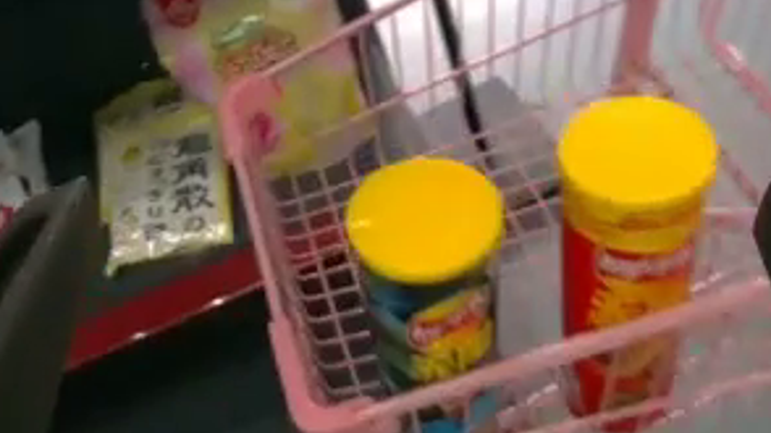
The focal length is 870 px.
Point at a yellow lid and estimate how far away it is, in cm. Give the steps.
Pixel: (426, 208)
Edges: (347, 220), (502, 220)
Span in the image = 502 − 347 = 155 px
Real span ≈ 6.7 cm
Distance from the camera = focal length × real span / span in the image = 870 × 6.7 / 155 = 37.6 cm
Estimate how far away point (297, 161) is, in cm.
80.7
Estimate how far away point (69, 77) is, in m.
0.941
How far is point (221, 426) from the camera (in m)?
1.115
